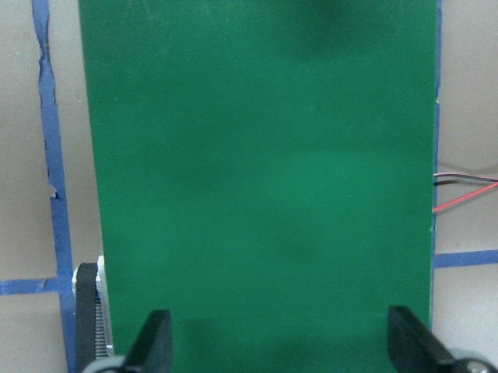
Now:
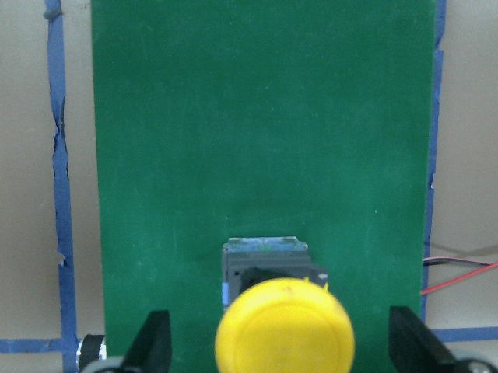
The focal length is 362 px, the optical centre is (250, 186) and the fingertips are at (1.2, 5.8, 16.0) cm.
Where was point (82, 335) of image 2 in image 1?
[76, 266]
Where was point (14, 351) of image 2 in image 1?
[8, 293]
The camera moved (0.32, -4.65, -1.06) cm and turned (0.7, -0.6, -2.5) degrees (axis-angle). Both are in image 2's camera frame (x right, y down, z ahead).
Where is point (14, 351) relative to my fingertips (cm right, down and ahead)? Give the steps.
Match in image 1: (8, 293)
Lens distortion: small
With the camera's turn undone = (8, 293) rotated by (-0.7, 0.6, 2.5) degrees = (8, 287)
Disparity in y = 287 − 351 = -64 px
Pixels from centre = 287 − 186 = 101 px
Depth = (focal length × move down − pixels from centre × move ahead) ÷ disparity = (362 × (-4.65) − 101 × (-1.06)) ÷ (-64) = (-1683.3 − (-107.06)) ÷ (-64) = -1576.24 ÷ (-64) = 24.6 cm
Right of the camera ≈ -16.2 cm
Down from the camera ≈ 11.3 cm
From the fingertips = (right, down, depth) − fingertips = (-16.2, 11.3, 24.6) − (1.2, 5.8, 16.0) = (-17.4, 5.5, 8.6) cm
Would the fingertips close on that exact spot? no
